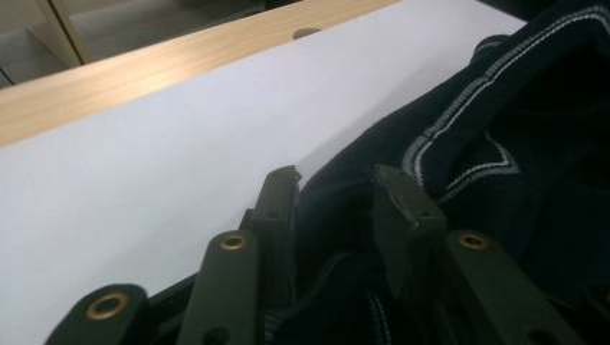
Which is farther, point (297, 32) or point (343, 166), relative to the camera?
point (297, 32)

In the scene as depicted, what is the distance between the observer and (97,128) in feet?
0.728

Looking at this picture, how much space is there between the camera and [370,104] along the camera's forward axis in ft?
0.888

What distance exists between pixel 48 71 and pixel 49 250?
58.93 inches

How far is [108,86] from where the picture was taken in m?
0.282

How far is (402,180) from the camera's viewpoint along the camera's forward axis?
0.330ft

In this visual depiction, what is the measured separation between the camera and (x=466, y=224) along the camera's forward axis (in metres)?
0.157

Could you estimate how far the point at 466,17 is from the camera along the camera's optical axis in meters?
0.405

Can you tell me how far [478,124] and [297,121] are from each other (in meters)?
0.128

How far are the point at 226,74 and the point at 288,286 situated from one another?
0.789 ft

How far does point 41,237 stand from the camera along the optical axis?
0.551 ft

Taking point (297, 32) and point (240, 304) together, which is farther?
point (297, 32)

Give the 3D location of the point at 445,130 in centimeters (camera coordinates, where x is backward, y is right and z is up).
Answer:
(-16.5, 7.5, 2.2)

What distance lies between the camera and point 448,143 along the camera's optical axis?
16.2 centimetres

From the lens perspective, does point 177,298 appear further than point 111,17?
No

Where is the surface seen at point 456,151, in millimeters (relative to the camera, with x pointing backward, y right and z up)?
(-160, 79, 10)

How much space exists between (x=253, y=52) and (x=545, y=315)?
0.342 m
